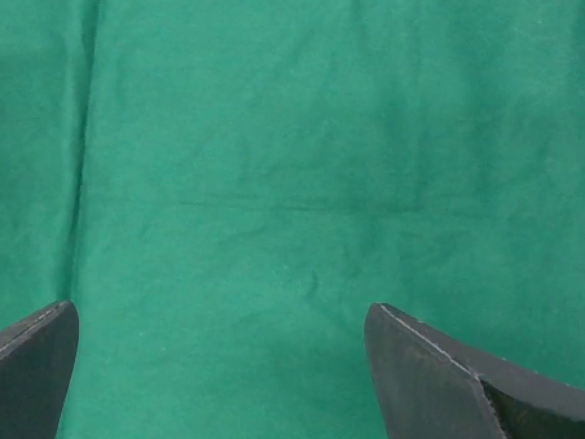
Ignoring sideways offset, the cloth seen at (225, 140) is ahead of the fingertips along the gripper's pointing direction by 179 millimetres.
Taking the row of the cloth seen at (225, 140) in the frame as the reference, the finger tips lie below it.
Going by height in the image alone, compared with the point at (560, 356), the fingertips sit higher.
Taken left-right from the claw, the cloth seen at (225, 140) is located 6 millimetres right.
